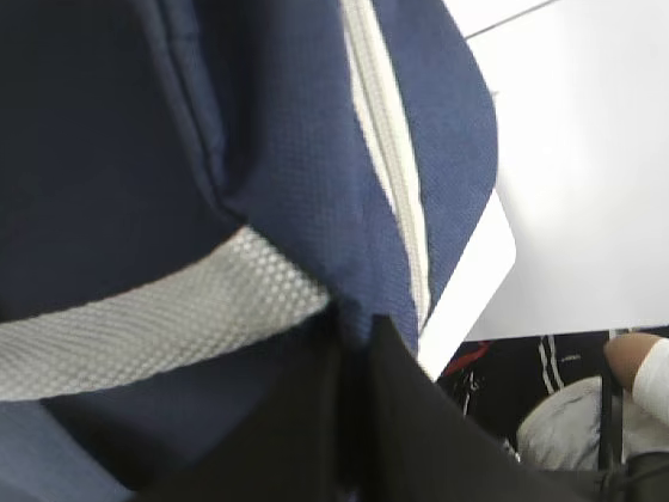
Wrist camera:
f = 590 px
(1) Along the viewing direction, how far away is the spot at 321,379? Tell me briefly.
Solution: From the lens, the spot at 321,379 is about 9.1 centimetres away.
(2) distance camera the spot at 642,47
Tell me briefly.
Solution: Along the camera's viewing axis, the spot at 642,47 is 60.3 centimetres out.
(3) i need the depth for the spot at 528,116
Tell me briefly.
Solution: Looking through the camera, the spot at 528,116 is about 68.5 centimetres away.
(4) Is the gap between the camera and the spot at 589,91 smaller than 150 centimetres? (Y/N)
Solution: Y
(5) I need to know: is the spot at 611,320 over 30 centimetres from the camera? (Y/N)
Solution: Y
